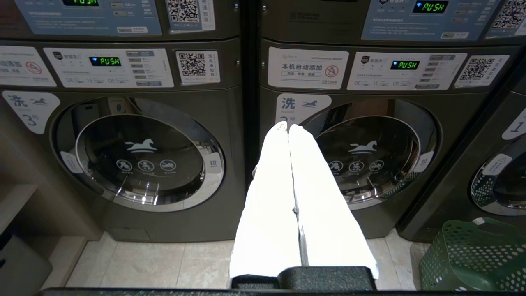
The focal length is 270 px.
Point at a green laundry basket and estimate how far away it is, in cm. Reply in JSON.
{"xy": [474, 260], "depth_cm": 117.5}
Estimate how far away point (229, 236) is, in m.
1.281
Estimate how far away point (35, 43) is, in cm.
60.5
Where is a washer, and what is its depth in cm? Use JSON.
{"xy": [143, 144], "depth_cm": 86.5}
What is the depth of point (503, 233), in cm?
104.4
